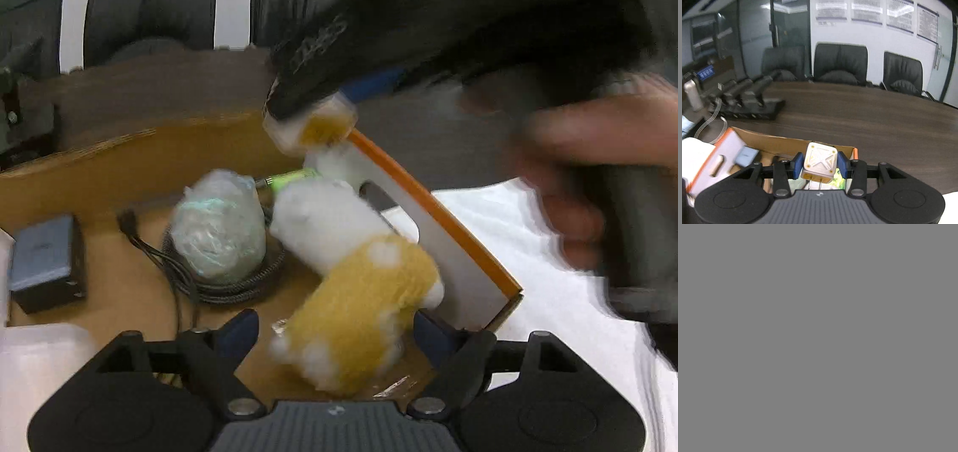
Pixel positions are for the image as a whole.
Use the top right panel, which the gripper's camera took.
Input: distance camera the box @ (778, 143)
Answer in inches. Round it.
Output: That's 11 in.
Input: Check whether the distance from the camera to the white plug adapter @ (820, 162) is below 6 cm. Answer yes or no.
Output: no
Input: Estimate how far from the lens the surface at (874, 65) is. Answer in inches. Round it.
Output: It's about 87 in away.
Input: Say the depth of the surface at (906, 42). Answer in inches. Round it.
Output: 66 in, roughly.
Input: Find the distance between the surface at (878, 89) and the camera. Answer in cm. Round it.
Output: Looks like 64 cm.
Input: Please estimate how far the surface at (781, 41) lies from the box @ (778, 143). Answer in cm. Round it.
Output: Roughly 292 cm.
